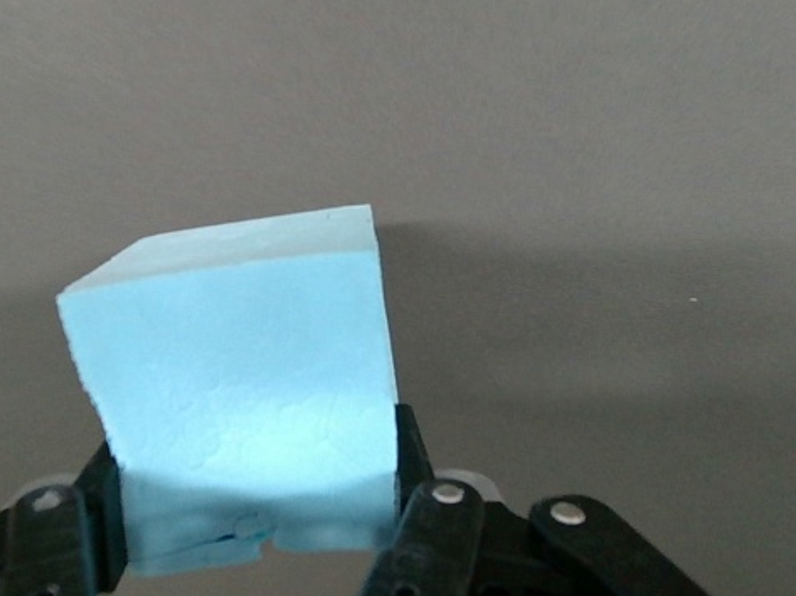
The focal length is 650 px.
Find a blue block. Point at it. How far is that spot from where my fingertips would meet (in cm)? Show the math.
Where the fingertips would meet: at (270, 466), depth: about 16.4 cm
Blue block: at (233, 354), depth: about 12.4 cm
Forward = object depth - fingertip depth = 12.4 - 16.4 = -4.0 cm
Right of the fingertips: about -0.5 cm
Down from the fingertips: about -3.7 cm
Distance = sqrt(forward^2 + right^2 + down^2) = sqrt((-4.0)^2 + (-0.5)^2 + (-3.7)^2) = 5.5 cm
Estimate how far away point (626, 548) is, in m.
0.099
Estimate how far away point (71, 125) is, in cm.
21.2
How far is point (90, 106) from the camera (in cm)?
21.1
